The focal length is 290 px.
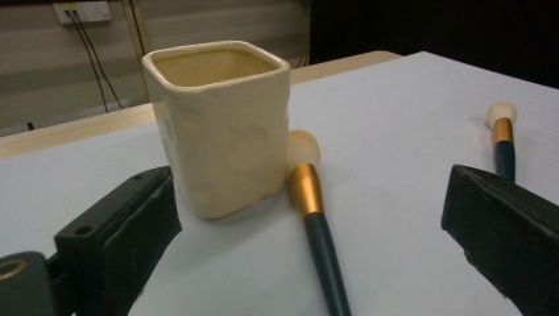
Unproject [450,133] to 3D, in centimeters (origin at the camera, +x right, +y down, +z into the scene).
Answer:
(19.9, -2.9, 33.3)

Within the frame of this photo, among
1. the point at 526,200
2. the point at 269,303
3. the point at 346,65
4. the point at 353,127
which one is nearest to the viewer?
the point at 526,200

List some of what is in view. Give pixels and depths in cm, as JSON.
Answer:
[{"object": "glossy cream ceramic cup", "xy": [218, 124], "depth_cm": 16.9}]

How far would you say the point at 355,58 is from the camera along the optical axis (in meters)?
0.612

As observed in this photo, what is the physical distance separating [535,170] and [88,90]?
4.701 ft

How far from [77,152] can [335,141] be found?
26.9 centimetres

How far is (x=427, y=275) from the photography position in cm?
18.7

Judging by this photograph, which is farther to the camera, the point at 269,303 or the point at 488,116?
the point at 488,116

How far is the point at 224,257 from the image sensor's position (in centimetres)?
19.5

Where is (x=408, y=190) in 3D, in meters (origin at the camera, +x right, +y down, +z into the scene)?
(0.114, 0.029, 0.254)

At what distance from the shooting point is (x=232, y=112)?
0.558 ft

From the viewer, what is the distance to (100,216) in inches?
2.48

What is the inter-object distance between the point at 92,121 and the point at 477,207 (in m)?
0.430

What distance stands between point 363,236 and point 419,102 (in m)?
0.270

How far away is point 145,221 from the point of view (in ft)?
0.242

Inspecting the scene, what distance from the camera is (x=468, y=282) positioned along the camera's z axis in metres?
0.184

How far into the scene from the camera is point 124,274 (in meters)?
0.065

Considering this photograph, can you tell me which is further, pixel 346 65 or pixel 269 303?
pixel 346 65
